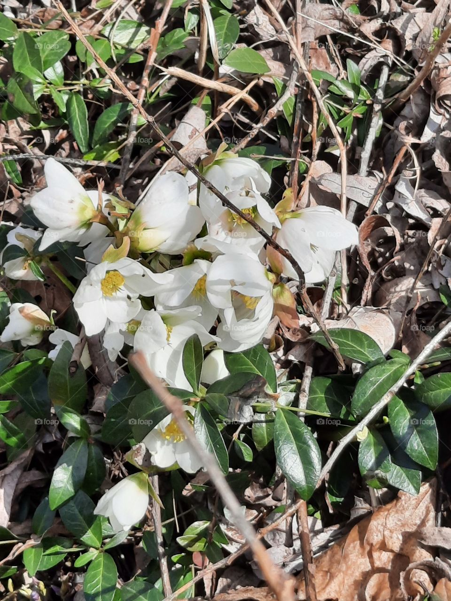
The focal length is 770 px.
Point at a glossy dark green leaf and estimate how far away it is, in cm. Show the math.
Position in the image: (297, 452)
Edges: (283, 410), (309, 497)
Size in the image = sqrt((309 - 283)^2 + (497 - 410)^2) = 91 px
Actual size: about 5.8 cm
Distance = focal length * actual size / size in the image = 770 * 5.8 / 91 = 49.1 cm
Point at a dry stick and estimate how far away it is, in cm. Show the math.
Position in the image: (211, 85)
Edges: (158, 66), (260, 109)
Size in the image = sqrt((260 - 158)^2 + (109 - 66)^2) = 111 px
Actual size: about 8.8 cm
Distance = focal length * actual size / size in the image = 770 * 8.8 / 111 = 61.0 cm
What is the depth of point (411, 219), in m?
0.61
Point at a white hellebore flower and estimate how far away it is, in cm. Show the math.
Position in the image: (114, 293)
Edges: (78, 314), (165, 273)
Size in the image = sqrt((165 - 78)^2 + (314 - 273)^2) = 96 px
Actual size: about 5.6 cm
Distance = focal length * actual size / size in the image = 770 * 5.6 / 96 = 44.9 cm
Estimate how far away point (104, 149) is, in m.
0.63
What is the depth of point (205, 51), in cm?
62.4
